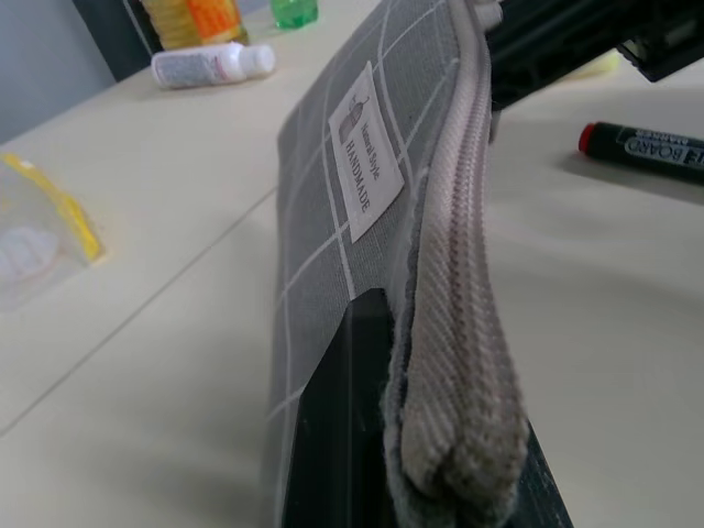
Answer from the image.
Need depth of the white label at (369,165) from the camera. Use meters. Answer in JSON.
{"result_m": 0.121}
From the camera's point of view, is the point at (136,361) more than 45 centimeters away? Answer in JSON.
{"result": false}
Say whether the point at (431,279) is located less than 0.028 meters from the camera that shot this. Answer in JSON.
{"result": false}
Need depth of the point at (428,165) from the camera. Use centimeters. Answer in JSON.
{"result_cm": 8.4}
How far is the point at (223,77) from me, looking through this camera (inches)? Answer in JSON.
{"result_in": 18.0}
